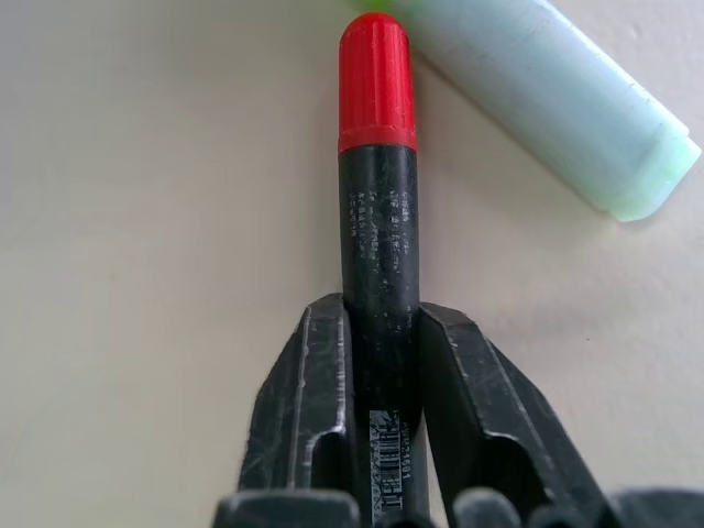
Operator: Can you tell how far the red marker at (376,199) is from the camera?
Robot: about 8.9 cm
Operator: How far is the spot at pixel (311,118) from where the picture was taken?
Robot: about 10.7 cm
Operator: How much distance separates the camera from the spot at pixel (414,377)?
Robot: about 8.7 cm
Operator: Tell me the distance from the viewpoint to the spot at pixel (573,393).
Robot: about 10.2 cm
